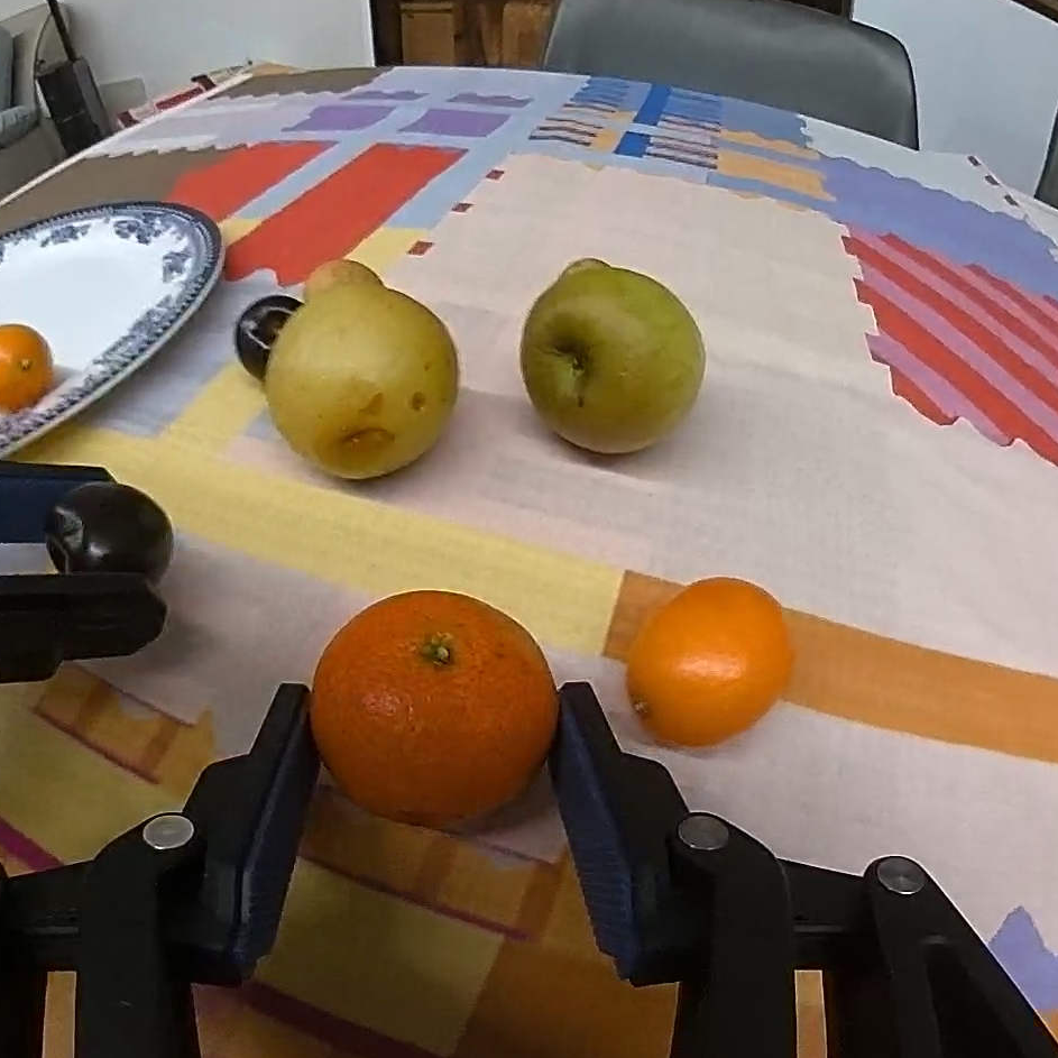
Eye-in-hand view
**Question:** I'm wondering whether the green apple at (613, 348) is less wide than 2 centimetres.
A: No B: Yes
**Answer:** A

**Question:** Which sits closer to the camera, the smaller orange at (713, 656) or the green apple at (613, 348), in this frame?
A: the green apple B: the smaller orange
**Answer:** B

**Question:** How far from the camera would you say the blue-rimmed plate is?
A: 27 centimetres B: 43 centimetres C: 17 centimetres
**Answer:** A

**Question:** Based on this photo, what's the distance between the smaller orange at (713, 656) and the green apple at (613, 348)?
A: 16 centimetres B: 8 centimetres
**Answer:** B

